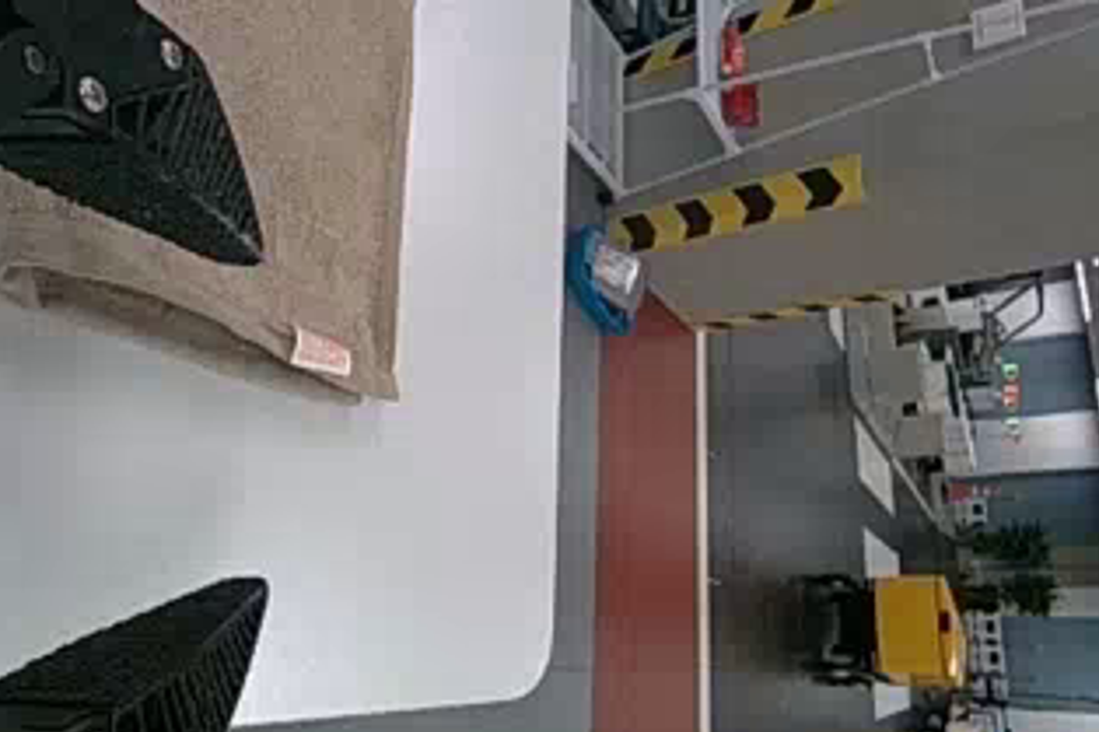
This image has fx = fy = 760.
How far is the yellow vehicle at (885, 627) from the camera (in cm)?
403.1
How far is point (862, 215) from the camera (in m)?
2.226
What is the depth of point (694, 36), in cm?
247.2
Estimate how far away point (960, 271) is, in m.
2.488
